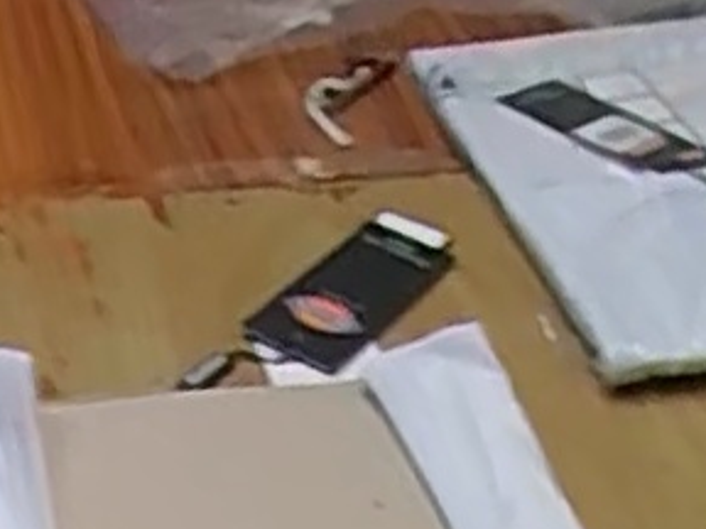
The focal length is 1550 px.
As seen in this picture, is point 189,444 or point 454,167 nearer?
point 189,444

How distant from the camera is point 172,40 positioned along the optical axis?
94.0cm

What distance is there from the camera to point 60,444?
0.60 meters

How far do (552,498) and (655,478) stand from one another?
0.191 feet

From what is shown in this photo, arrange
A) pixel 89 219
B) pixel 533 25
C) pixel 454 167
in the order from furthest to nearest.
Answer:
pixel 533 25
pixel 454 167
pixel 89 219

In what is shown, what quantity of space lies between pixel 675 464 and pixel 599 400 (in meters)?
0.05

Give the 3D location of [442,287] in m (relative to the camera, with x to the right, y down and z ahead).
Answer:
(0.041, 0.011, 0.710)

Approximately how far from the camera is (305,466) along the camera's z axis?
593 millimetres

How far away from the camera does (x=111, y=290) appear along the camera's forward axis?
740 mm

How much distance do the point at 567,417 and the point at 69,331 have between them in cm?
21.3

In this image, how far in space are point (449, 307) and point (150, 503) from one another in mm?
180

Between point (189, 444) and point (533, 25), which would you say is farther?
point (533, 25)

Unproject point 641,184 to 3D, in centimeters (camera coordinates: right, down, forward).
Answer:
(14.4, -4.0, 77.1)

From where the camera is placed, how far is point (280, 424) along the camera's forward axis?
0.61 meters

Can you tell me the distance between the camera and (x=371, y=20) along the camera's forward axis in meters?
0.98

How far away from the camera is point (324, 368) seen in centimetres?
66.3

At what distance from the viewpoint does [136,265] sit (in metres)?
0.74

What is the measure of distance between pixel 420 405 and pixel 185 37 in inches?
15.63

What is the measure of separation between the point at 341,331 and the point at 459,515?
0.440ft

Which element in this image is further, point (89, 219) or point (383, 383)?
point (89, 219)

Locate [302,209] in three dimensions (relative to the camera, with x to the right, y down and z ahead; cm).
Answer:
(-2.4, -2.7, 76.2)

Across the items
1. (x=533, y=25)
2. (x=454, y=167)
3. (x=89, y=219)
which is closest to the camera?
(x=89, y=219)

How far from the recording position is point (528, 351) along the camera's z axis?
0.68 metres
